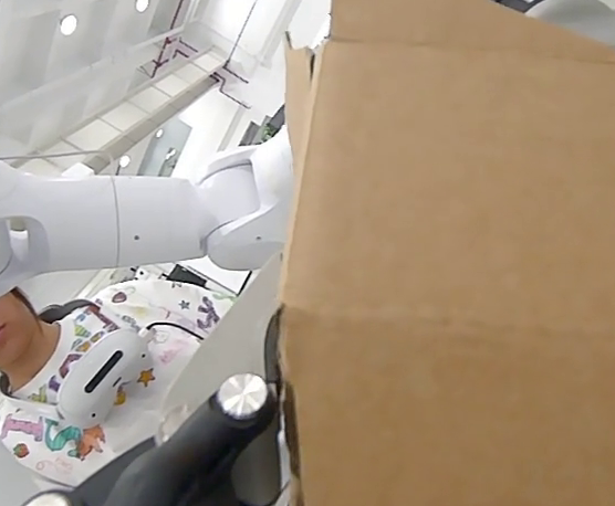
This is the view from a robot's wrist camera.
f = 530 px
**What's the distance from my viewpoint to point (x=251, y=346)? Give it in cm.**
9.3 cm

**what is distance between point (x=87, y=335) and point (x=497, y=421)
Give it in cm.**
89.1 cm

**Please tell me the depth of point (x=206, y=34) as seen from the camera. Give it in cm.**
687.9 cm

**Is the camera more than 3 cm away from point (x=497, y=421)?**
Yes

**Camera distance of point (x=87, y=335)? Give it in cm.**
86.1 cm

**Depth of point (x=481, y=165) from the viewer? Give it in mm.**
91 mm

